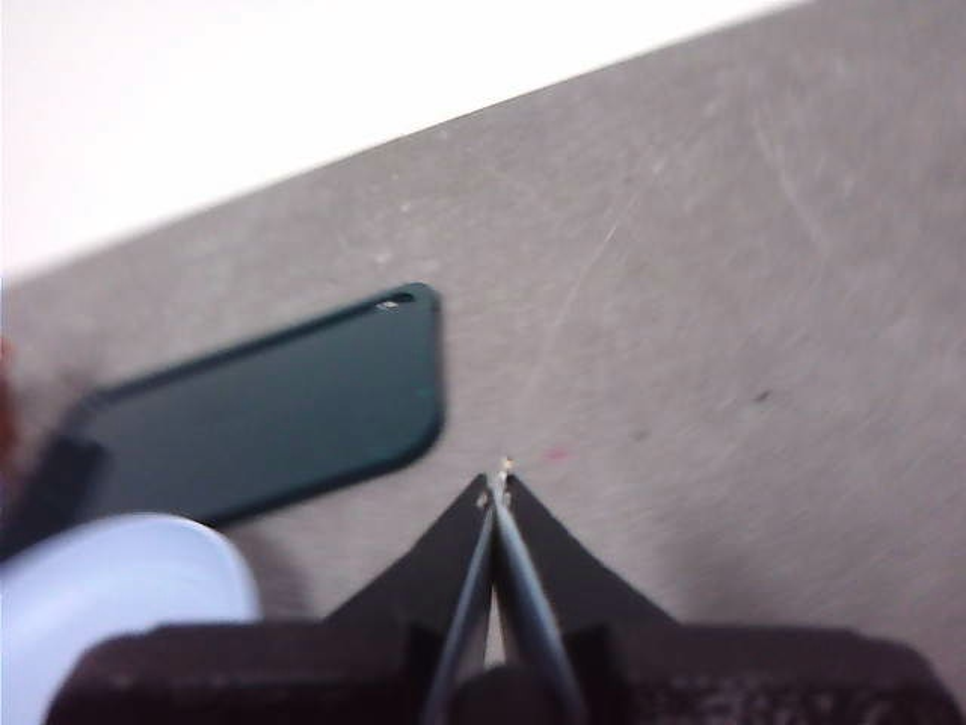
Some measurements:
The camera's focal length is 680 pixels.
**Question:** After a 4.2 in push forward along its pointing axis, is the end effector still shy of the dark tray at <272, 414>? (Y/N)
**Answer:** Y

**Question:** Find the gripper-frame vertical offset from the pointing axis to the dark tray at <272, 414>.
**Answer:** 3.8 in down

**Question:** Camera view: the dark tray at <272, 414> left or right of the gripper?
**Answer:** left

